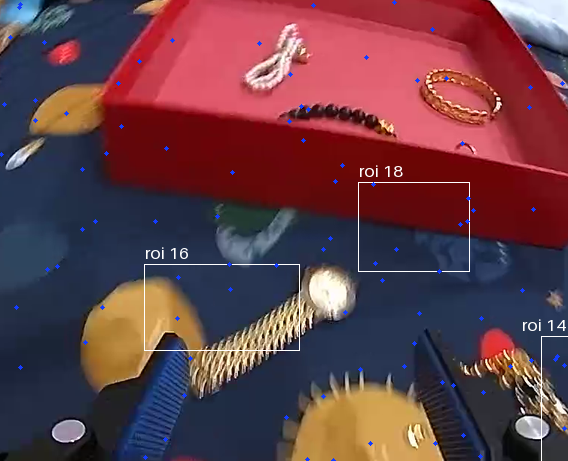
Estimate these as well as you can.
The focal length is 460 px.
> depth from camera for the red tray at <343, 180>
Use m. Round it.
Judging by eye, the red tray at <343, 180> is 0.19 m from the camera.
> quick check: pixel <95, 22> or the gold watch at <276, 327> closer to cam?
Looking at pixel <95, 22> and the gold watch at <276, 327>, the camera sits closer to the gold watch at <276, 327>.
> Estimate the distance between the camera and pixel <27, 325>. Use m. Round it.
Along the camera's viewing axis, pixel <27, 325> is 0.16 m out.
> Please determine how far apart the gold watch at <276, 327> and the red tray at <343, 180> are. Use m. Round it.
The segment joining the gold watch at <276, 327> and the red tray at <343, 180> has a length of 0.07 m.
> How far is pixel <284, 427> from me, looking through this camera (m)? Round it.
The z-distance from the camera to pixel <284, 427> is 0.15 m.
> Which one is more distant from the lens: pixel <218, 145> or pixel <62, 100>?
Out of pixel <218, 145> and pixel <62, 100>, the one further from the camera is pixel <62, 100>.
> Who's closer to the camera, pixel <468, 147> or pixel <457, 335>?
In the depth comparison of pixel <468, 147> and pixel <457, 335>, the closer one is pixel <457, 335>.
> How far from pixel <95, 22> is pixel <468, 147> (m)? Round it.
The distance from pixel <468, 147> to pixel <95, 22> is 0.29 m.
